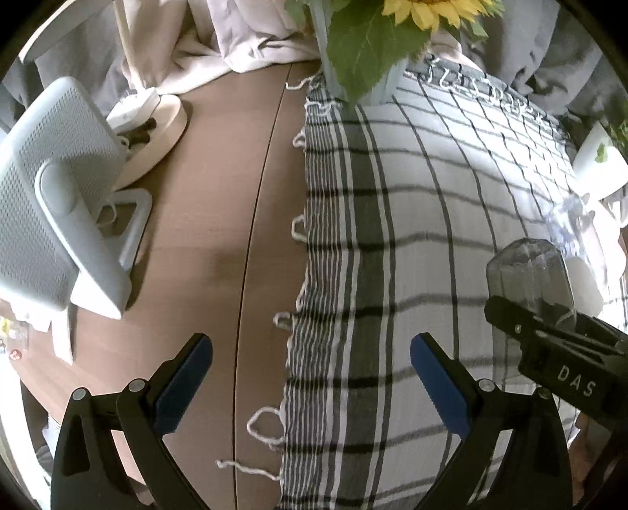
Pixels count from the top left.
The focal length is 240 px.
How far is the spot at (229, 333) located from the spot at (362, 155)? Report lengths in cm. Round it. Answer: 21 centimeters
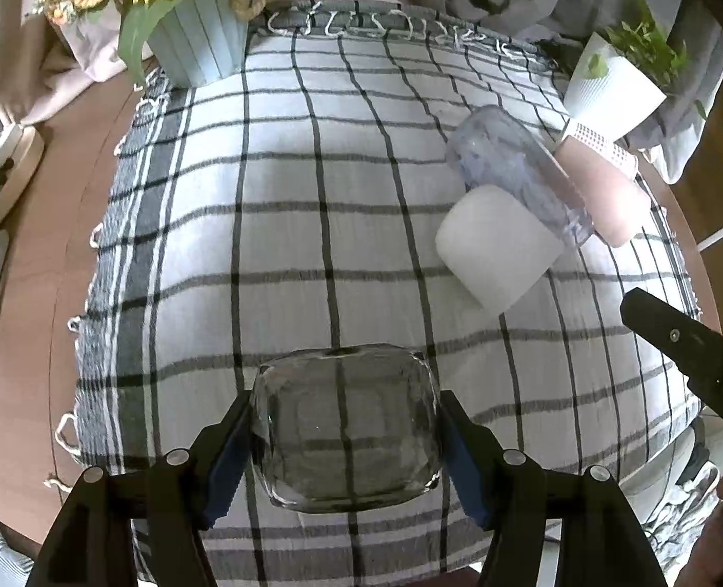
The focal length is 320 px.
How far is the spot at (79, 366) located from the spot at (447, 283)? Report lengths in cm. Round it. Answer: 27 centimeters
